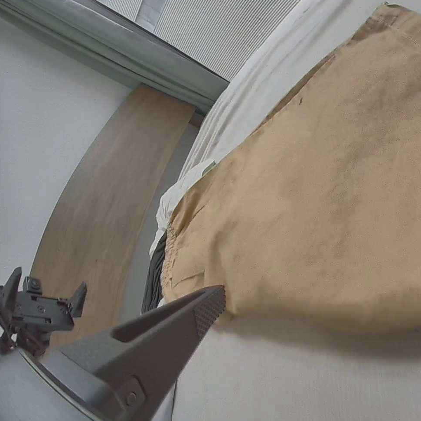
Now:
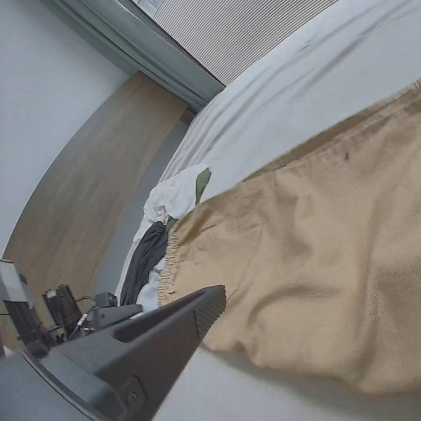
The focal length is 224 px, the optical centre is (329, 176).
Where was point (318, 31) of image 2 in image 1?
[315, 1]
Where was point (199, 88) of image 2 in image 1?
[205, 90]
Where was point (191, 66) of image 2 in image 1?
[192, 68]
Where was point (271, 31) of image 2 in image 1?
[267, 17]
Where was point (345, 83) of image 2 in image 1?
[351, 27]
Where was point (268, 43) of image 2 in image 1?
[266, 31]
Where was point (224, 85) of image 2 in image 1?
[228, 81]
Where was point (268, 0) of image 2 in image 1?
out of view
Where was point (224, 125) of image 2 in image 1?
[228, 116]
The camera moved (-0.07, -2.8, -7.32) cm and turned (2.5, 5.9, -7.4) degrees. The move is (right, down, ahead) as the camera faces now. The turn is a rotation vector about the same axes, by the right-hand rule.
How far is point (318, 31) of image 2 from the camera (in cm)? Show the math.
Match in image 1: (315, 1)
Lens distortion: too large to triangulate
Depth by eye: about 64.0 cm
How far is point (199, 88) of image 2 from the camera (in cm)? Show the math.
Match in image 1: (205, 90)
Lens distortion: too large to triangulate
Depth by eye: about 116.5 cm
